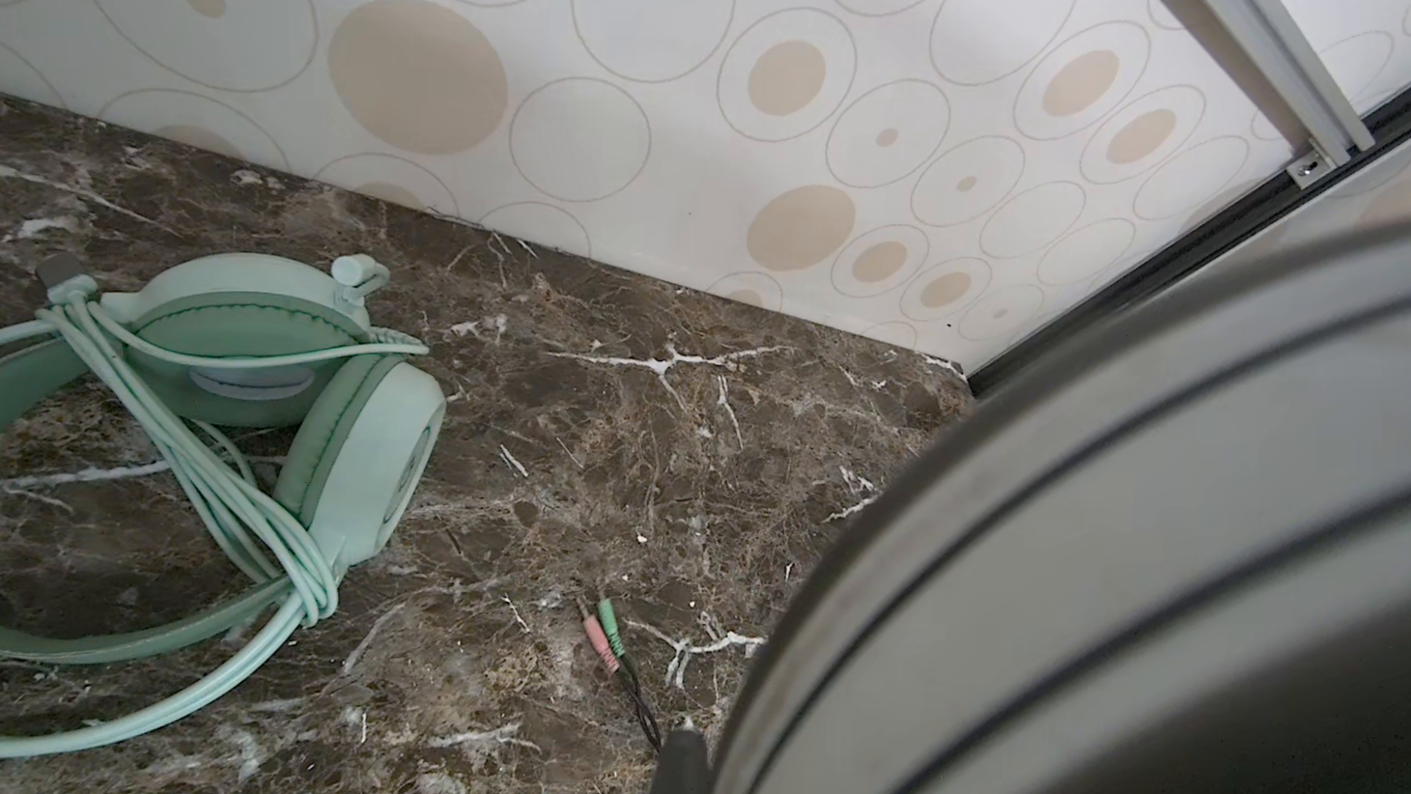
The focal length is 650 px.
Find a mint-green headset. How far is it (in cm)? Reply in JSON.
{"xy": [243, 340], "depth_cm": 29.2}
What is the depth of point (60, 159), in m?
0.365
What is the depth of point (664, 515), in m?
0.490
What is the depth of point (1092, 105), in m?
0.550
